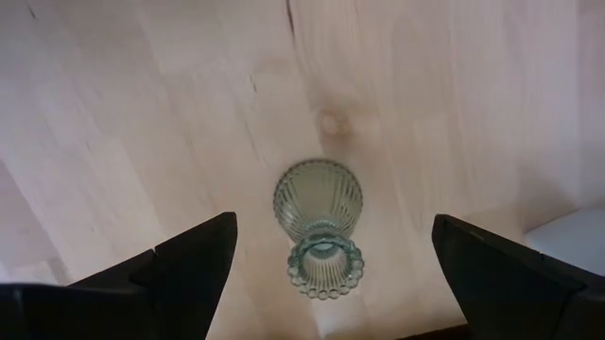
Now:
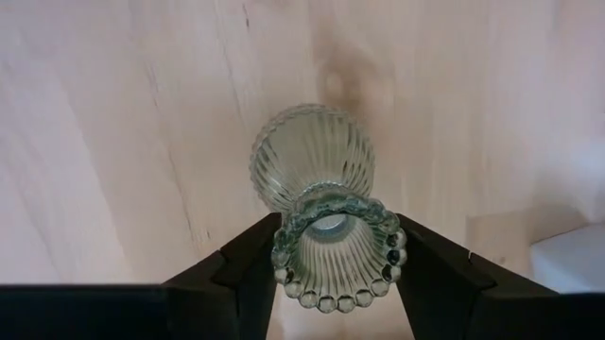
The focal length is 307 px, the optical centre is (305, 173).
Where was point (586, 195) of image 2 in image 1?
[570, 184]
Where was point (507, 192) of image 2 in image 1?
[493, 190]
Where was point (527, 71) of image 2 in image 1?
[491, 88]
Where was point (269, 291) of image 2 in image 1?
on the gripper
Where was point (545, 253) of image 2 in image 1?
[541, 239]
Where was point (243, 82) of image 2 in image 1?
[258, 133]
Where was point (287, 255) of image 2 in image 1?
[296, 269]
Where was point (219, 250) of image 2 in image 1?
on the gripper
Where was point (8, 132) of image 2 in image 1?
[95, 194]
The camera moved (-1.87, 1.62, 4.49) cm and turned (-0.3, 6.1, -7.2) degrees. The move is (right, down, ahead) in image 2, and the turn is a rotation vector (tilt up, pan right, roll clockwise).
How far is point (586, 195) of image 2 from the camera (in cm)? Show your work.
Match in image 1: (570, 184)
Lens distortion: small
Corrected for the turn = (570, 184) rotated by (0.3, -6.1, 7.2) degrees = (515, 210)
Parallax in x = 515 - 586 = -71 px
Pixels from centre = 515 - 305 = 210 px
Depth = (focal length * move right - pixels from centre * move ahead) / parallax = (307 * (-1.87) - 210 * 4.49) / (-71) = (-574.09 - 942.9) / (-71) = -1516.99 / (-71) = 21.4 cm
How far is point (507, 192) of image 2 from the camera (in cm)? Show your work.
Match in image 1: (493, 190)
Lens distortion: small
Corrected for the turn = (493, 190) rotated by (0.3, -6.1, 7.2) degrees = (447, 208)
Parallax in x = 447 - 507 = -60 px
Pixels from centre = 447 - 305 = 142 px
Depth = (focal length * move right - pixels from centre * move ahead) / parallax = (307 * (-1.87) - 142 * 4.49) / (-60) = (-574.09 - 637.58) / (-60) = -1211.67 / (-60) = 20.2 cm
